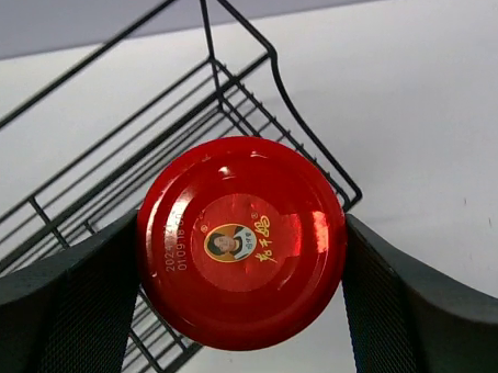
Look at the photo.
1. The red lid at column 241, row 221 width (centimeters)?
About 6.2 cm.
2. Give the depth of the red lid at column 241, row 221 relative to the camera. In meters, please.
About 0.128 m.
